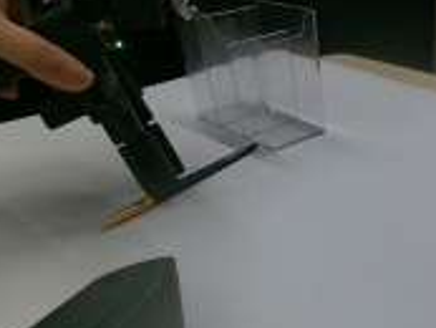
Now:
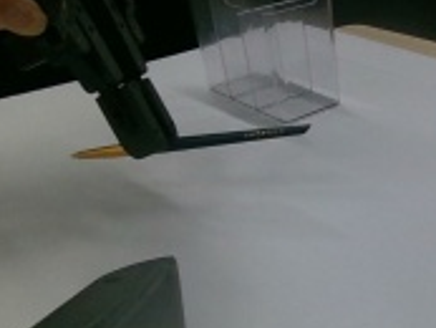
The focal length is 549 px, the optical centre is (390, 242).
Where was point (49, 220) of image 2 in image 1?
[39, 246]
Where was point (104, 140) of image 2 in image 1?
[94, 165]
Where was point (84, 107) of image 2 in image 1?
[72, 134]
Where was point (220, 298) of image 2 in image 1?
[211, 322]
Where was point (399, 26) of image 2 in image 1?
[381, 54]
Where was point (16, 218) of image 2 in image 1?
[5, 244]
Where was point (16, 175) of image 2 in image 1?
[5, 201]
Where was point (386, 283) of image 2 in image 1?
[373, 305]
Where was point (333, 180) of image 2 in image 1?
[320, 205]
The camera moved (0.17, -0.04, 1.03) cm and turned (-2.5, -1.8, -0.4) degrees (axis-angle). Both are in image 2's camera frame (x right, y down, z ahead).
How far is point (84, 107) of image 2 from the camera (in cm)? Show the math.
Same point in image 1: (72, 134)
Lens distortion: small
With the camera's turn undone = (72, 134) rotated by (2.5, 1.8, 0.4) degrees = (93, 109)
Shift in x = 93 - 84 = 9 px, too small to triangulate
Depth by eye ~ 48.8 cm
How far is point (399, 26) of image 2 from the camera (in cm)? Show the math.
Same point in image 1: (381, 54)
Lens distortion: small
With the camera's turn undone = (381, 54) rotated by (2.5, 1.8, 0.4) degrees = (400, 27)
Shift in x = 400 - 399 = 1 px, too small to triangulate
Depth by eye ~ 128.3 cm
